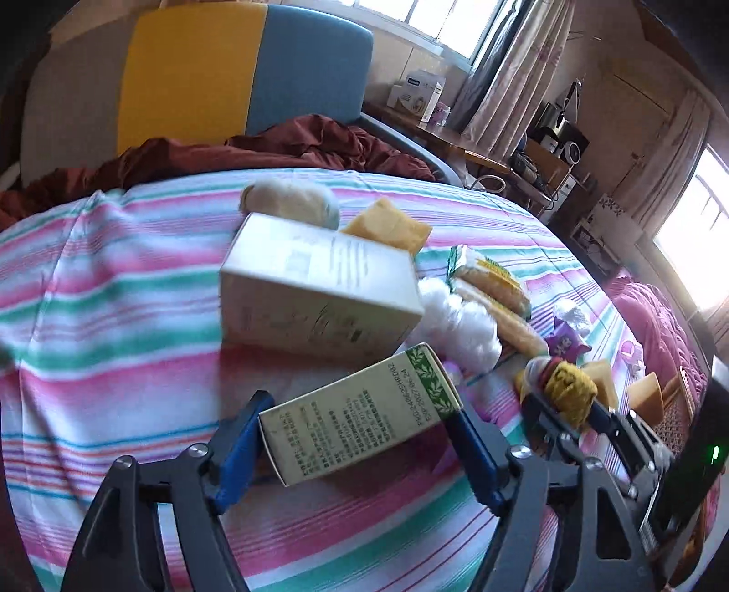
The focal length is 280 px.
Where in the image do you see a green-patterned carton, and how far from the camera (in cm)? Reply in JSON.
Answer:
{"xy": [360, 417], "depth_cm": 9.7}

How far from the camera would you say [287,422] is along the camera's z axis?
0.10 metres

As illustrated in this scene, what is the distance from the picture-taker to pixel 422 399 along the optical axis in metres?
0.10

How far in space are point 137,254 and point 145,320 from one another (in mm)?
62

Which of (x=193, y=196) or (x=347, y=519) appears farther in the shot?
(x=193, y=196)

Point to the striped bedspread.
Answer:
(114, 319)

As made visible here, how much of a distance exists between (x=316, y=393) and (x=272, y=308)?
0.05 meters

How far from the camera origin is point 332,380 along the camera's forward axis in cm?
14.7

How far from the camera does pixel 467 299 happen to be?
0.681 ft

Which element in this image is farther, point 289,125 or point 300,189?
point 289,125

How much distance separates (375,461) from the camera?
0.12 meters

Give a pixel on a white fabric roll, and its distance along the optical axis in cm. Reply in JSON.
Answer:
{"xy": [292, 201], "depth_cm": 18.7}

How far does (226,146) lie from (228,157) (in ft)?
0.09

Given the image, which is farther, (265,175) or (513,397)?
(265,175)

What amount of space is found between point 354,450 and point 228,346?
0.09 m

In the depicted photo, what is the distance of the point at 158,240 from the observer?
165mm

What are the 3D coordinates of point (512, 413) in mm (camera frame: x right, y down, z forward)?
(110, 68, 170)

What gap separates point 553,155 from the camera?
1397 millimetres

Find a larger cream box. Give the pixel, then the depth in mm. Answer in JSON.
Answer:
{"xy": [315, 287], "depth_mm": 118}

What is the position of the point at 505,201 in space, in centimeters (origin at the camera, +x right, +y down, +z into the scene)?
(35.3, -27.8, 56.3)

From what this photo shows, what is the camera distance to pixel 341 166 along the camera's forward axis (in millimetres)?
457
